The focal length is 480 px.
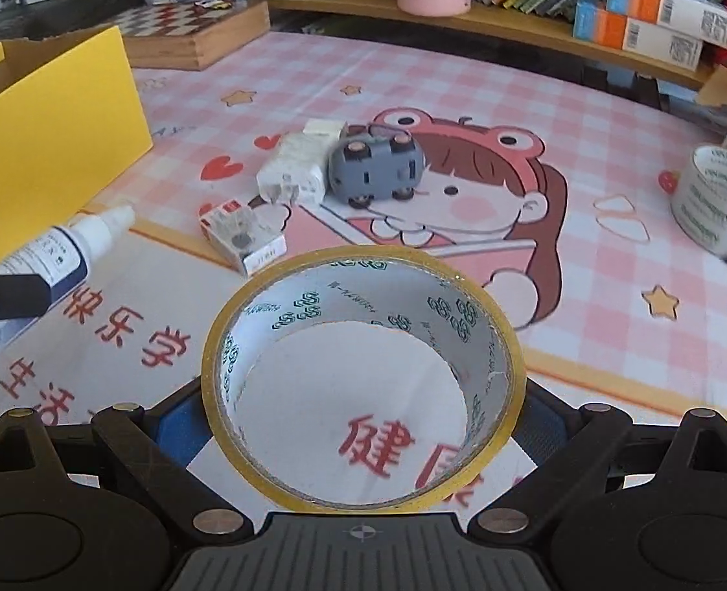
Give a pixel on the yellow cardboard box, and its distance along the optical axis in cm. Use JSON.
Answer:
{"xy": [21, 146], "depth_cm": 26.2}

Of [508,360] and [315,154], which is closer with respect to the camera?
[508,360]

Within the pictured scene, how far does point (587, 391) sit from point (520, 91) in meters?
0.324

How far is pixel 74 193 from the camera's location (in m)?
0.322

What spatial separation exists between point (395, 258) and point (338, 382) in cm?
11.1

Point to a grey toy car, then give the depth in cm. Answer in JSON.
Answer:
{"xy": [374, 168], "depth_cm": 29.5}

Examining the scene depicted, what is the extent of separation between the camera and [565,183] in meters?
0.323

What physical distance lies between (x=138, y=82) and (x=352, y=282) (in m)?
0.508

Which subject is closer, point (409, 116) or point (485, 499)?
point (485, 499)

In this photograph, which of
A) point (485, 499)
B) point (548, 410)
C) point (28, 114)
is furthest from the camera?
point (28, 114)

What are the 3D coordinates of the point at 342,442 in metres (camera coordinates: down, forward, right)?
(0.066, 0.209, -0.009)

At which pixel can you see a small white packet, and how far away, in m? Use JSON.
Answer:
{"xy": [242, 236], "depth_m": 0.278}

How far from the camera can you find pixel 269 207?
0.318 m

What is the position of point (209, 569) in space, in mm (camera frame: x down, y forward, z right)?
(32, 48, -18)

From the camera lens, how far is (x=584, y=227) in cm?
29.3

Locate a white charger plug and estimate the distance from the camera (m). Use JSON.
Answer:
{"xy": [293, 168], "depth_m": 0.302}

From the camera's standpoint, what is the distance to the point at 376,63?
0.474 metres

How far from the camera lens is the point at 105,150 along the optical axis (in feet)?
1.104

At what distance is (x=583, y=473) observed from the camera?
64 millimetres

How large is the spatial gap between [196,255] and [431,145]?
0.196 meters

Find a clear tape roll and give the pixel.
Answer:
(724,197)

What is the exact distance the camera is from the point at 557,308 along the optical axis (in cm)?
25.2

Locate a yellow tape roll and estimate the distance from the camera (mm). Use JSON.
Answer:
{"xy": [365, 385], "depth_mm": 228}
